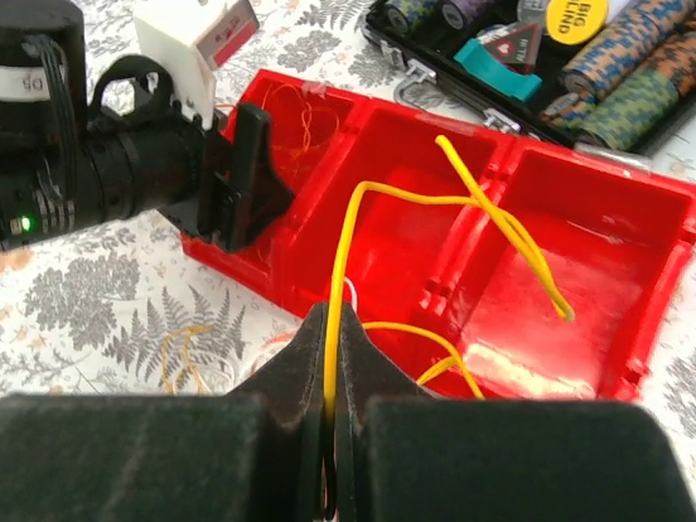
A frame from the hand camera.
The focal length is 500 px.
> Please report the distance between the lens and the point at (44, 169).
Roughly 23.6 cm.
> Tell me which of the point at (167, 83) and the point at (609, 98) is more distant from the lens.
The point at (609, 98) is more distant.
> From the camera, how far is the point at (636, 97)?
Around 35.9 cm.
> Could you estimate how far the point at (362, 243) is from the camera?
The depth is 43.1 cm.
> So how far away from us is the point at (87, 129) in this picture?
It's 26.2 cm away.
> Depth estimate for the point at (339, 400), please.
Estimated at 7.9 cm.
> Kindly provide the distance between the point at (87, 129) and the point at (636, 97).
It comes to 36.7 cm.
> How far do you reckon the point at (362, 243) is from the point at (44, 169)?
My estimate is 25.4 cm.
